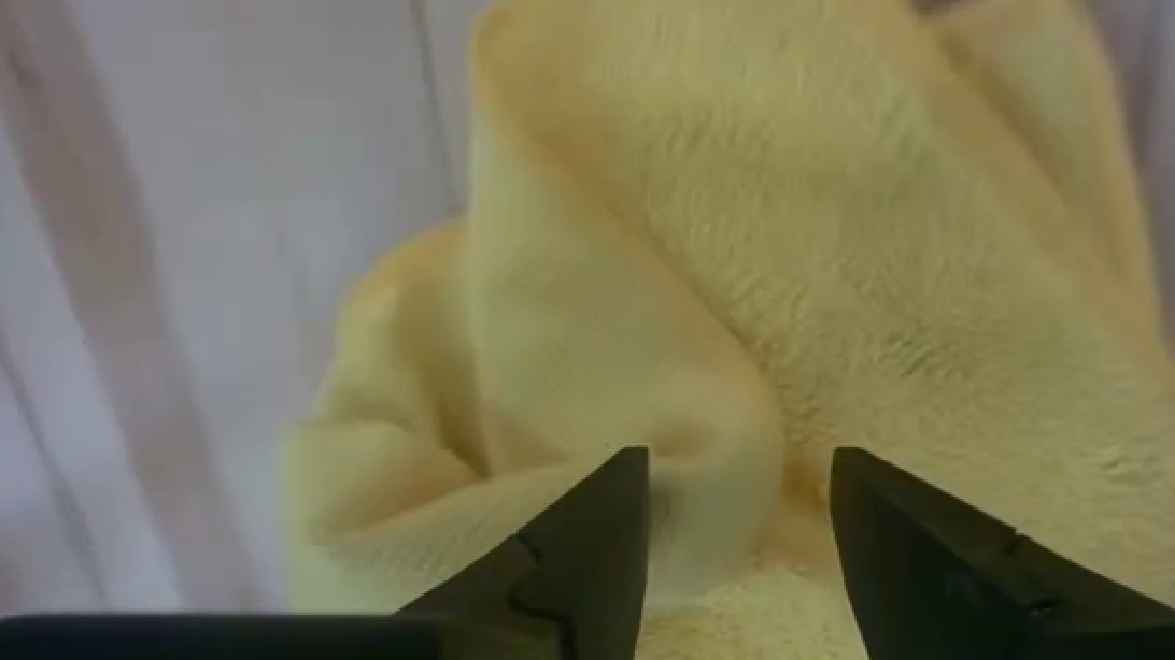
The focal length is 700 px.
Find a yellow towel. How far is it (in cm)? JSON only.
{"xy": [793, 254], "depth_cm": 11.4}
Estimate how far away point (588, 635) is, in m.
0.065
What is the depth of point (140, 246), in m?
0.178
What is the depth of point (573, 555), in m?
0.069
